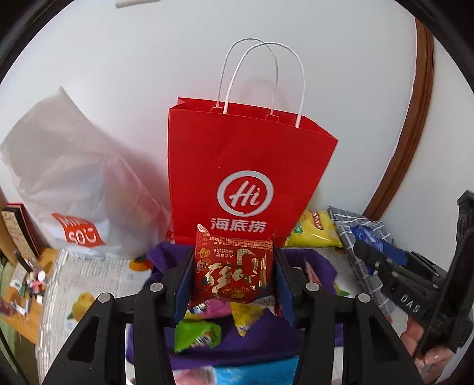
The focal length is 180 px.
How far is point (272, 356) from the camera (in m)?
0.189
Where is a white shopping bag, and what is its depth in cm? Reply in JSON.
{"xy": [91, 206], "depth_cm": 18.4}
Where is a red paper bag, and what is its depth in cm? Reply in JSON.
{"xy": [246, 169], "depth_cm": 24.0}
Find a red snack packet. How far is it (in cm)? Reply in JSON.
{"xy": [233, 270], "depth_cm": 9.4}
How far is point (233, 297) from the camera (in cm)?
9.1
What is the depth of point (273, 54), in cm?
23.8
